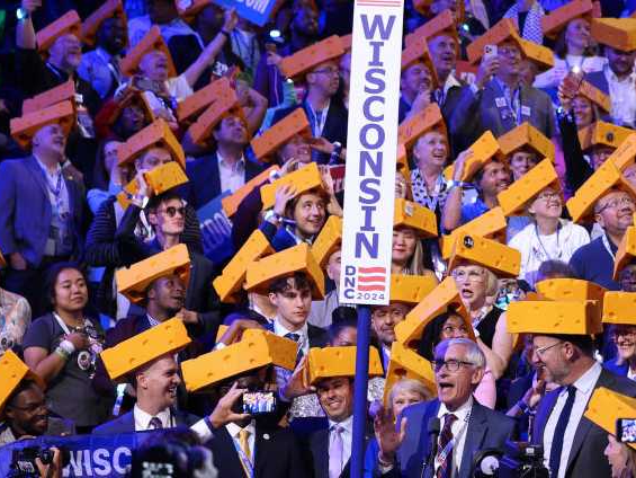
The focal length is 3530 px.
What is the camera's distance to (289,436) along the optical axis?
17.0m

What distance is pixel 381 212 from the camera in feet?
47.1

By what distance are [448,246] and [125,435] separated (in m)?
5.88

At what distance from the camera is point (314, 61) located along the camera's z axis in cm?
2716

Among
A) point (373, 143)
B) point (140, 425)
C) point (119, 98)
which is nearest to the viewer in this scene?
point (373, 143)

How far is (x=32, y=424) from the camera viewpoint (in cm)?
1838

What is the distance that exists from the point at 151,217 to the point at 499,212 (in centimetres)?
228

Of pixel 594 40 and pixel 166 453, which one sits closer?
pixel 166 453

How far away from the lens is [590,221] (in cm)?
2336

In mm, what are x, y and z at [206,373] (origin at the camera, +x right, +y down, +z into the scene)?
(-557, 673, 17679)

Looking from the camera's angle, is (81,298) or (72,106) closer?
(81,298)

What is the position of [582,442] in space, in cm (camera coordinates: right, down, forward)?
(119, 92, 1592)

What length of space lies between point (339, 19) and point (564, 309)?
1494 cm

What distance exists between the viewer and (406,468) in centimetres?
1675

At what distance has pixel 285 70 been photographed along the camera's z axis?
2729cm

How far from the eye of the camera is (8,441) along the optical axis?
18394mm

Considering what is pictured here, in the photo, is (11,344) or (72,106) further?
(72,106)

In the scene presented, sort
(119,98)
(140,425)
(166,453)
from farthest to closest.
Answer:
(119,98) → (140,425) → (166,453)

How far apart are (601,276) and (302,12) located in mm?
9841

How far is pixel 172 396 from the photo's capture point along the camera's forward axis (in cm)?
1813

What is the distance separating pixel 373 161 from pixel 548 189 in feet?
28.5

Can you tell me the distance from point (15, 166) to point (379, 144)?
392 inches

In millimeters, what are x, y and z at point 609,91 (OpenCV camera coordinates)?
(2388, -1203, 28929)
